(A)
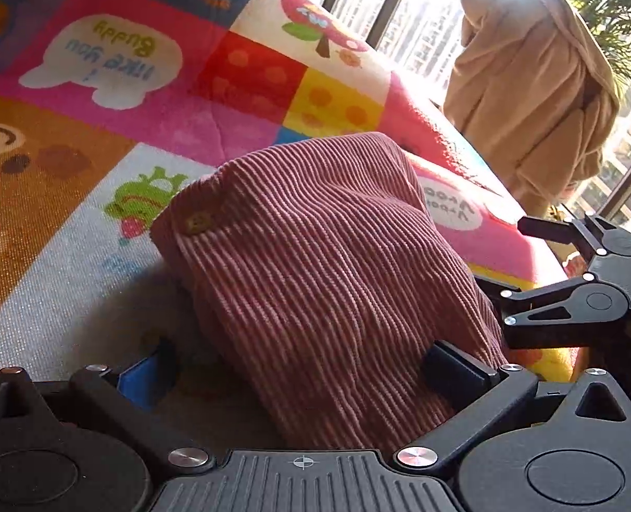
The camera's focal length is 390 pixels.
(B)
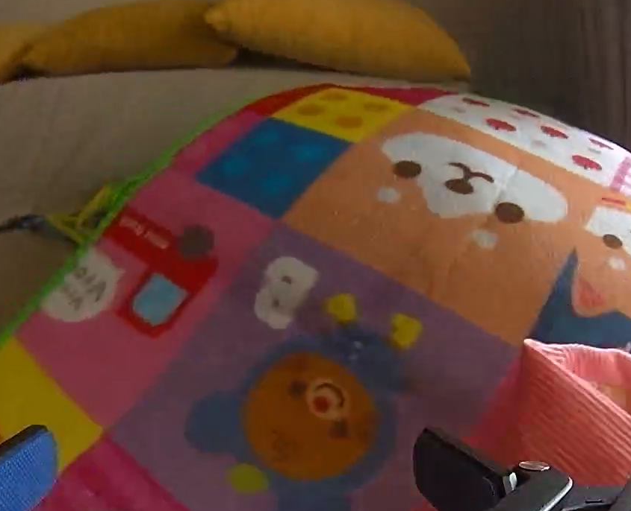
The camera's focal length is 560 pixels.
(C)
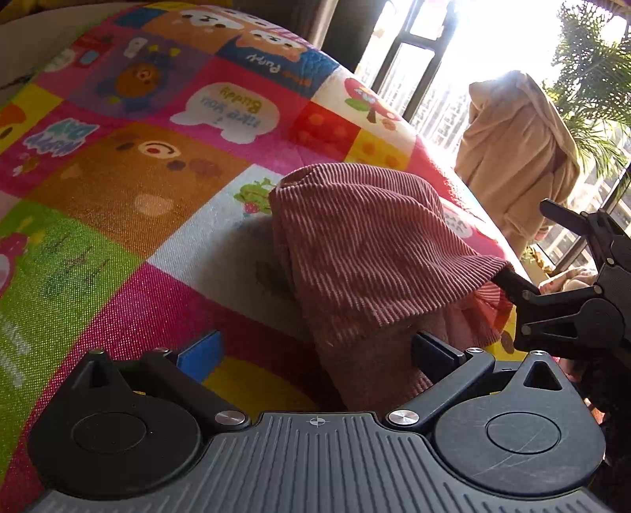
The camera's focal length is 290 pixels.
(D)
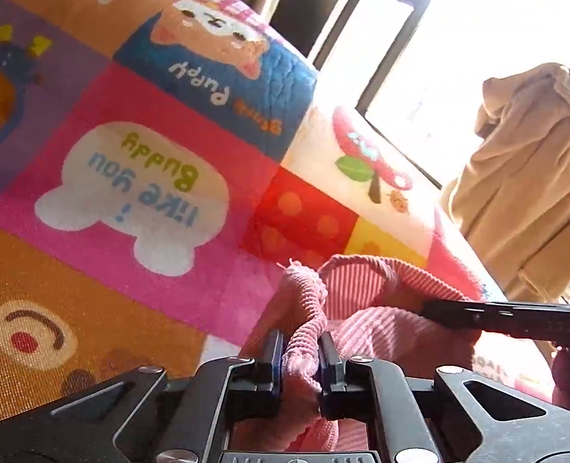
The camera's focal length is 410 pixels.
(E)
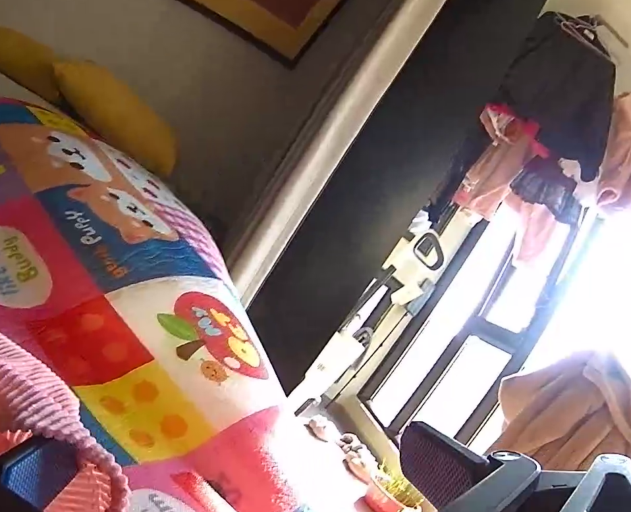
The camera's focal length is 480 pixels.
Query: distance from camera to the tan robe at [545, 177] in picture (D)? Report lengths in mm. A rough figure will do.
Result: 802
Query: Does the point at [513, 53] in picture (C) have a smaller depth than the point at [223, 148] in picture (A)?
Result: No.
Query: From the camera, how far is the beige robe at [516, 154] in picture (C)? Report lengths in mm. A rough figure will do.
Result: 755
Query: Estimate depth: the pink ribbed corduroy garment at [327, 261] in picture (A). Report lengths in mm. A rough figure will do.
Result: 146
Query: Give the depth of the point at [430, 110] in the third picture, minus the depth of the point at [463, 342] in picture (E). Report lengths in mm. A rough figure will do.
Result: -863
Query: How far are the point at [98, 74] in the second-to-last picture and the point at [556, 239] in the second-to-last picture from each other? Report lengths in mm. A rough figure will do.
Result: 1015
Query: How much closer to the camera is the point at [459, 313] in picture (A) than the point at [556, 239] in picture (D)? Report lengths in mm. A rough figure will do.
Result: 703
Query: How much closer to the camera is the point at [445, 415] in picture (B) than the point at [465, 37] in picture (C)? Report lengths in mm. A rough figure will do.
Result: 1508
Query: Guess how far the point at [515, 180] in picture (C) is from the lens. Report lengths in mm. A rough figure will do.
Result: 809
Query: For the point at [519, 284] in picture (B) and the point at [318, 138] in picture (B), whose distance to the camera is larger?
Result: point at [318, 138] in picture (B)
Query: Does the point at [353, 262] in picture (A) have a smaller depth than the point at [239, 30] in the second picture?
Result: Yes.
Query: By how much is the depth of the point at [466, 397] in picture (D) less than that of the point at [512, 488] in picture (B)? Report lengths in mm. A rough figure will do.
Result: 21
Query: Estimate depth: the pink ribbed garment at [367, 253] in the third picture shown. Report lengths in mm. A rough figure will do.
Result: 177
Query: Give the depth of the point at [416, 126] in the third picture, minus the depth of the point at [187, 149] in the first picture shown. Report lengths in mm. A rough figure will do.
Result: 2296
